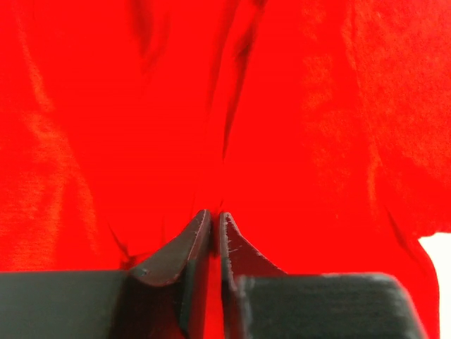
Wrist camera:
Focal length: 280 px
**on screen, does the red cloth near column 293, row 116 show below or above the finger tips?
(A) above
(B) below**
(A)

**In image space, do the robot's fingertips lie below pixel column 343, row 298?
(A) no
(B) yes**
(A)

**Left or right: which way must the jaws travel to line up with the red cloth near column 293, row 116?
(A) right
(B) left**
(A)

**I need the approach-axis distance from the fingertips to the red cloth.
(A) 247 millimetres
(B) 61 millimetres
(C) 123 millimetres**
(B)

